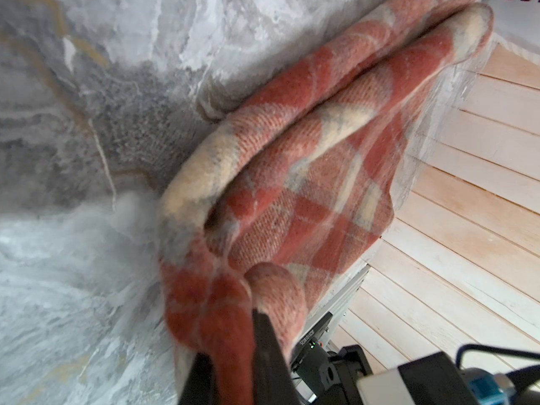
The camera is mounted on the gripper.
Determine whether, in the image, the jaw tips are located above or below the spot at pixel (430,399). above
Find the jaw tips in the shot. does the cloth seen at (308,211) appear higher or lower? higher
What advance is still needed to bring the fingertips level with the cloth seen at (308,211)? 7.9 centimeters
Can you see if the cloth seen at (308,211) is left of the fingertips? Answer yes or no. no
